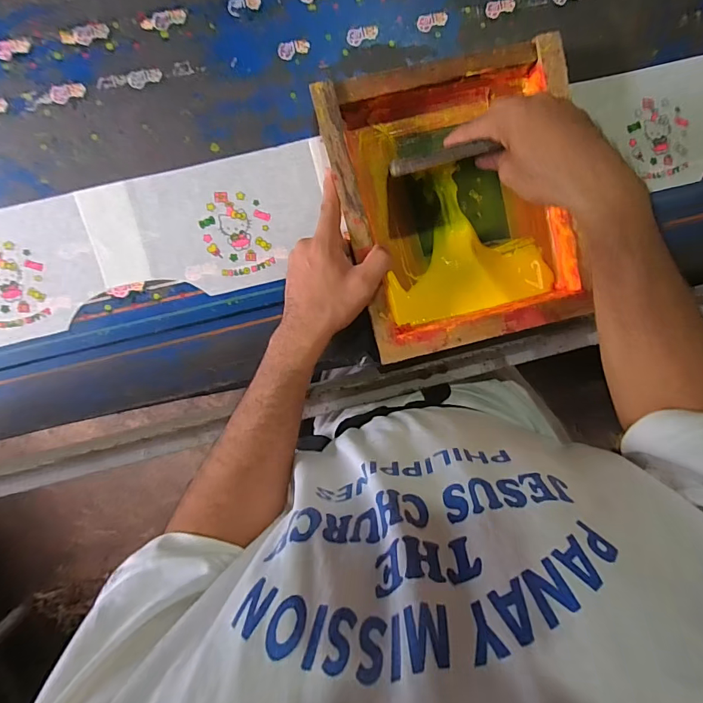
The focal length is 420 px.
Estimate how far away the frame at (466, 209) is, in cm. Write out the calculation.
Edges: (434, 61), (493, 338)
Real size ≈ 30.2 cm
Size in pixels = √((493 − 434)² + (338 − 61)²) = 283 px
Distance from the camera = focal length × real size ÷ size in pixels = 420 × 30.2 ÷ 283 = 44.8 cm
